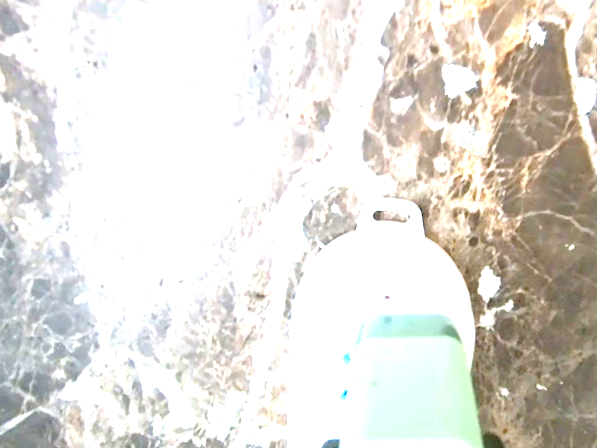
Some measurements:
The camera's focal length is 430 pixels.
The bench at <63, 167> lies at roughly 150mm from the camera.
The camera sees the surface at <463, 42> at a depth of 116mm.
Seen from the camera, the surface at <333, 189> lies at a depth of 135mm.
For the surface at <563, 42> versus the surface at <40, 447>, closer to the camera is the surface at <563, 42>.
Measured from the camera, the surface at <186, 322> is 158mm away.
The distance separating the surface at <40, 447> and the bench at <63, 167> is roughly 97mm.
